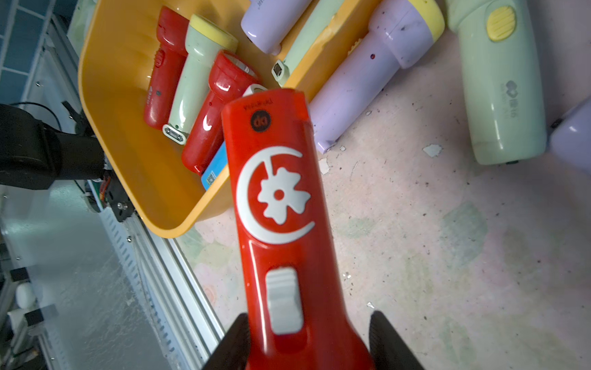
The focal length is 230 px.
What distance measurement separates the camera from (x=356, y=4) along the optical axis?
135 millimetres

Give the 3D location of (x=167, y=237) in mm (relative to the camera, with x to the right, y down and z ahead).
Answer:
(-121, 46, 223)

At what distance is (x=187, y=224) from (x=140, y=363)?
1.088ft

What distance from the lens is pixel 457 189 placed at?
0.572 ft

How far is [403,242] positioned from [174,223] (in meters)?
0.224

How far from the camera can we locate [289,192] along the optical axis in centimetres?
6.9

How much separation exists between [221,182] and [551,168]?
234 mm

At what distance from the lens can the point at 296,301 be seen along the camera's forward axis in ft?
0.203

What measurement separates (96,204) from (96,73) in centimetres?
23.3

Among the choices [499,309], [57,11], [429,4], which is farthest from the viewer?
[57,11]

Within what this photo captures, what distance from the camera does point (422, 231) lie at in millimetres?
186

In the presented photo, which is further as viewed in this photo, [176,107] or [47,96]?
[47,96]

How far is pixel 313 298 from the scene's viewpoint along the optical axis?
2.50 inches

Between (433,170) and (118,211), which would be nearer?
(433,170)

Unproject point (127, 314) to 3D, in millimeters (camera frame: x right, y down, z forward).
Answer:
(-280, 202, 392)

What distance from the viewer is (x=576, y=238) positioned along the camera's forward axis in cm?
14.5

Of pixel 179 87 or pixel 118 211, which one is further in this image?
pixel 118 211

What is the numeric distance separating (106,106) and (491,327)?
17.56 inches

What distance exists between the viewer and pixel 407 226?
0.191 meters

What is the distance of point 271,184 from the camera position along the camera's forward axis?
0.069 meters

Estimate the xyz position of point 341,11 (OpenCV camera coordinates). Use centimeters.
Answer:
(2.8, -9.6, 13.8)

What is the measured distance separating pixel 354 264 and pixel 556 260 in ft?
0.458

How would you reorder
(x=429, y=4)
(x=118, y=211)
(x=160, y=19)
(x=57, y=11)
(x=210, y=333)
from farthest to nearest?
(x=57, y=11)
(x=118, y=211)
(x=210, y=333)
(x=160, y=19)
(x=429, y=4)
